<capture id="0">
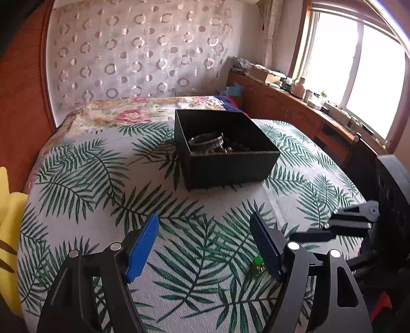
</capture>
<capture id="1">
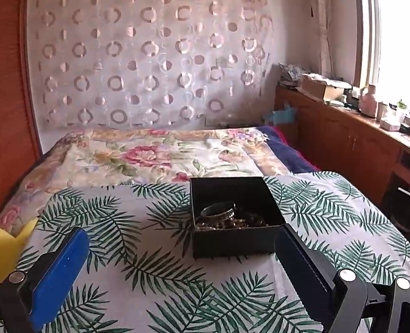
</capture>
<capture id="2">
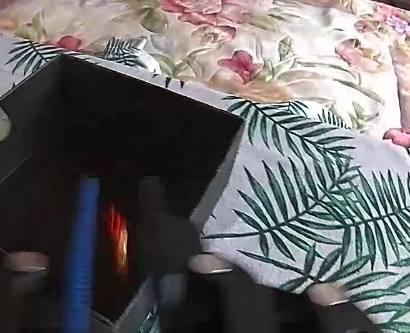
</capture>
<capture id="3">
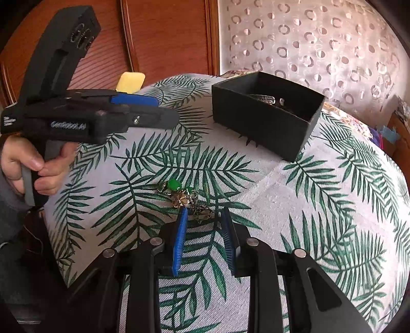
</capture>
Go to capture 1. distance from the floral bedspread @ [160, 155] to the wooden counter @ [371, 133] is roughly 1.32 m
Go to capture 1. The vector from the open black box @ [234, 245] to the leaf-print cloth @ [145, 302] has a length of 0.14 m.
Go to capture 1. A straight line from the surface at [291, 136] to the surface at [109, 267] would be 1.96 m long.
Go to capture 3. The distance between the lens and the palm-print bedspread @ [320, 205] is 0.12 m.
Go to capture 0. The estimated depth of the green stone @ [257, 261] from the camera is 0.14 m.
